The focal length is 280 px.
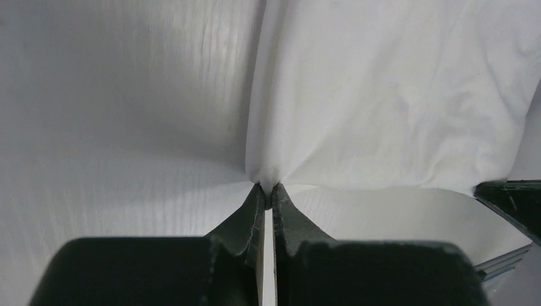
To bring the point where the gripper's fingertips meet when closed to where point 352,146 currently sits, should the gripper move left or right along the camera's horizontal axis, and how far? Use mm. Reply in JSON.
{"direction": "right", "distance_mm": 55}

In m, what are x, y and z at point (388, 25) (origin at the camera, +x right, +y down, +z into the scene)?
(0.063, -0.073, 0.147)

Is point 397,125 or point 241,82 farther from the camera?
point 397,125

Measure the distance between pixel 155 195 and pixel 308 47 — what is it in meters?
0.104

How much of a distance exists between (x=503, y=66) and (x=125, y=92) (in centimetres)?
26.4

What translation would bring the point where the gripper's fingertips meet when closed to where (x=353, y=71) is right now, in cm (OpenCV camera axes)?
(4.7, -6.8, 0.3)

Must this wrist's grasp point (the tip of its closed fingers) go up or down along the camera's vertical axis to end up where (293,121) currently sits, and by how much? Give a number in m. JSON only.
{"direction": "up", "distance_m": 0.039}

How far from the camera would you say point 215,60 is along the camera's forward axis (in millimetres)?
117

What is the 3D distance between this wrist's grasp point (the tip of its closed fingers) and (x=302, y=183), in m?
0.036

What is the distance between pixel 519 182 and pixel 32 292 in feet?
1.147

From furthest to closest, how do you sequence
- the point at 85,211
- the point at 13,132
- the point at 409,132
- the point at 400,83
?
1. the point at 409,132
2. the point at 400,83
3. the point at 85,211
4. the point at 13,132

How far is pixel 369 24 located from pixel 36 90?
0.149 metres

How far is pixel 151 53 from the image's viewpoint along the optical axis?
105 mm

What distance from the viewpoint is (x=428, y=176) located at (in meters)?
0.236

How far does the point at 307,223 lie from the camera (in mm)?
90

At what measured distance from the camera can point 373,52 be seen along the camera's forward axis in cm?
15.1

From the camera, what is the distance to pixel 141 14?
98 millimetres

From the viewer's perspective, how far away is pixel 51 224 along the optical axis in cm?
12.2

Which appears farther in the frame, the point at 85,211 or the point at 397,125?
the point at 397,125

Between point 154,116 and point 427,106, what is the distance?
0.593 feet

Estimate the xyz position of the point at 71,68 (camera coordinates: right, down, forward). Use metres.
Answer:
(-0.071, -0.032, 0.097)

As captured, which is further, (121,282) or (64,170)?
(64,170)

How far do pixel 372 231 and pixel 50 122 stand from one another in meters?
0.242

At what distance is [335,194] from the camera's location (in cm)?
20.2

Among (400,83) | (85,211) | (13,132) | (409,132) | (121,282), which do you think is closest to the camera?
(121,282)

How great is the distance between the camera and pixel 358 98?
6.42 inches

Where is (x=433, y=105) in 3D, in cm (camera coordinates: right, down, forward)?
(11.8, -3.9, 19.7)
